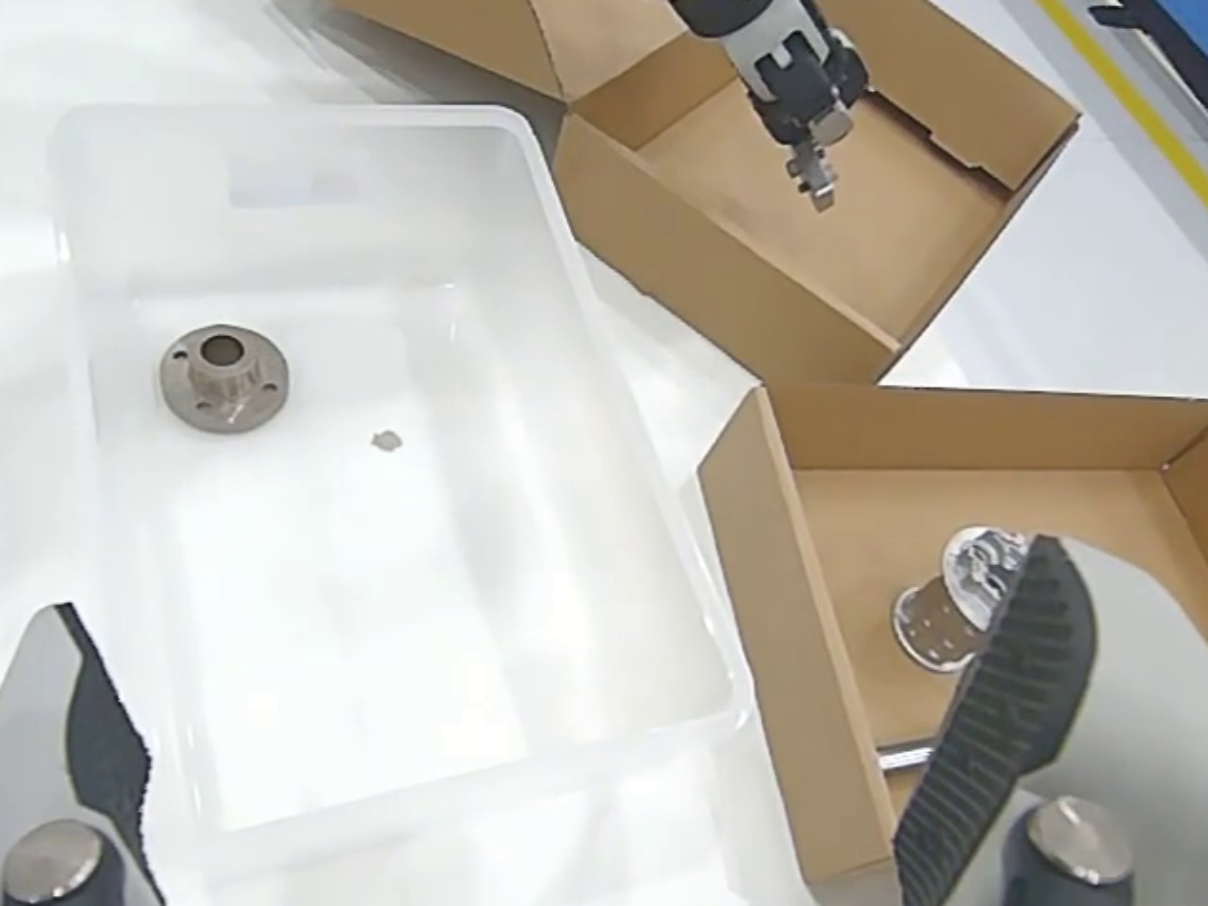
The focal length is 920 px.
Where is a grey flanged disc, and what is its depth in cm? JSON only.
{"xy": [228, 382], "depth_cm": 39.2}
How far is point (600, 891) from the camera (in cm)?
34.4
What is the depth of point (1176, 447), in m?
0.54
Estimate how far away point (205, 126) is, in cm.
37.6
